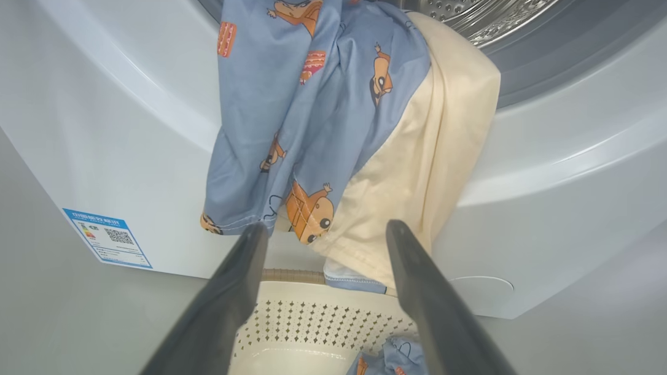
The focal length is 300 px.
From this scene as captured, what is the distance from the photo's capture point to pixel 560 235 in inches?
11.59

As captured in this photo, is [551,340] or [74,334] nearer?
[74,334]

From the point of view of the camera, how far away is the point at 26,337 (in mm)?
331

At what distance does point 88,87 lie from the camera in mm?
199

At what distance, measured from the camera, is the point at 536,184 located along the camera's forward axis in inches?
9.73

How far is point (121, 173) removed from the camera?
0.258 m

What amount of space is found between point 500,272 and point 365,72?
0.290 meters

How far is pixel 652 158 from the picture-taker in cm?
21.9

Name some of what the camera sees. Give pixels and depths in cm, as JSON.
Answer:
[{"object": "washing machine", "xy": [65, 116], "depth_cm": 21.6}]

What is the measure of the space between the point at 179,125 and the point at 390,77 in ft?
0.516

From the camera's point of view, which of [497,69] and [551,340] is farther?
[551,340]

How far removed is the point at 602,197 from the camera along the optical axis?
9.93 inches

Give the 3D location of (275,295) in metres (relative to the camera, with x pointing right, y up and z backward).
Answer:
(-0.061, -0.113, -0.321)

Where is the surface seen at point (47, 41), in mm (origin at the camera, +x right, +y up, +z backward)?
(-177, 90, -176)

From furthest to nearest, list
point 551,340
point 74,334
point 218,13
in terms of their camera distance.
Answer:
point 551,340 > point 74,334 > point 218,13

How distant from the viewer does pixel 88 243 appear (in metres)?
0.346

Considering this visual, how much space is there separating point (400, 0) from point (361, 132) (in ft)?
1.159

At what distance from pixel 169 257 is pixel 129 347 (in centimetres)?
11.0
